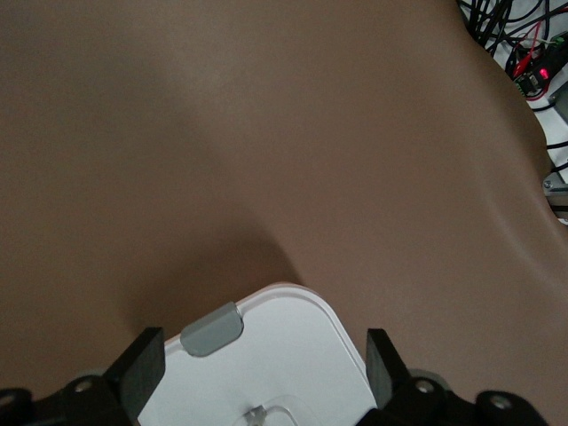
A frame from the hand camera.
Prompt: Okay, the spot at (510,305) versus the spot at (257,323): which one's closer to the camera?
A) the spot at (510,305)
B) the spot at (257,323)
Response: B

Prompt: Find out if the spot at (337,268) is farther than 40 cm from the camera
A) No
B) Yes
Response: B

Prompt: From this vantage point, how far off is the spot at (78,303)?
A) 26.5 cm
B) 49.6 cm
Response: B

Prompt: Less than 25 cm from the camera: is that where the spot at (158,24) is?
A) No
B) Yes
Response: A

